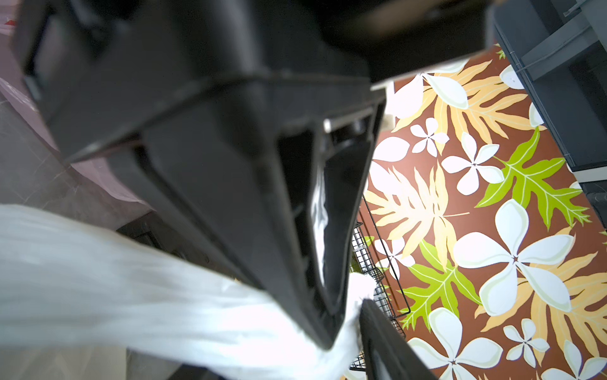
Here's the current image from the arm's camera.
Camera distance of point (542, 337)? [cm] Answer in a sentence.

The z-distance from the camera to point (542, 337) is 48.9 centimeters.

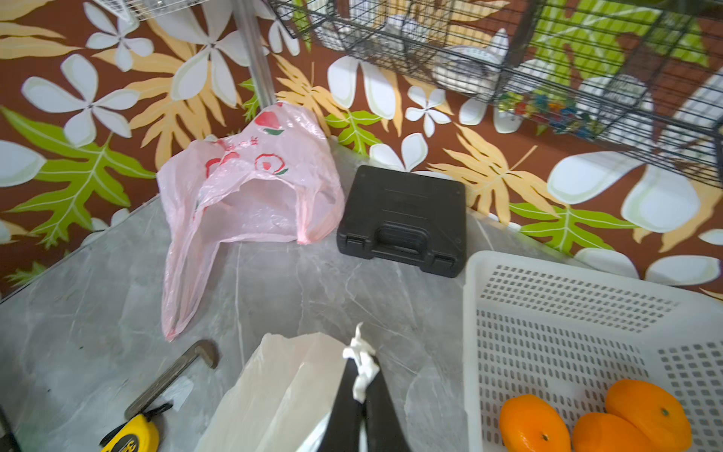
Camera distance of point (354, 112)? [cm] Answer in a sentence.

The z-distance from the camera to point (354, 112) is 62.4 centimeters.

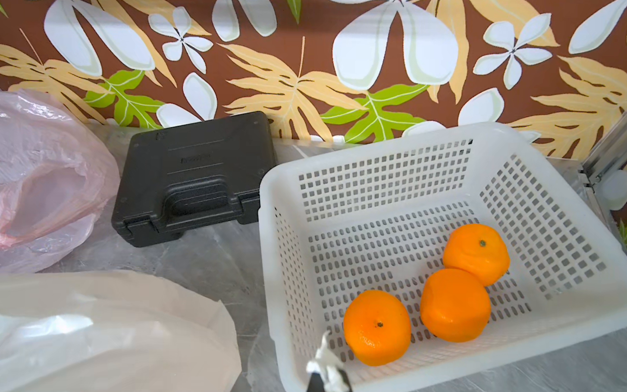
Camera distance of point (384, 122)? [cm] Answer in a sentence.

The z-distance from the camera to point (384, 122) is 53.4 centimeters.

